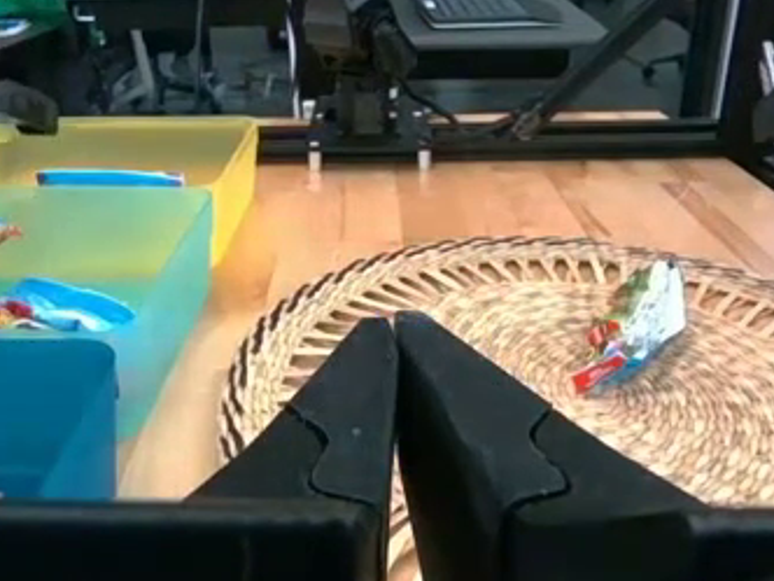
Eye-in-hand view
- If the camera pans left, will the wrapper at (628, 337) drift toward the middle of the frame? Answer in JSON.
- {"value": "no"}
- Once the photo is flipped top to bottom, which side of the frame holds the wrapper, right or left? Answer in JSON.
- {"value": "right"}
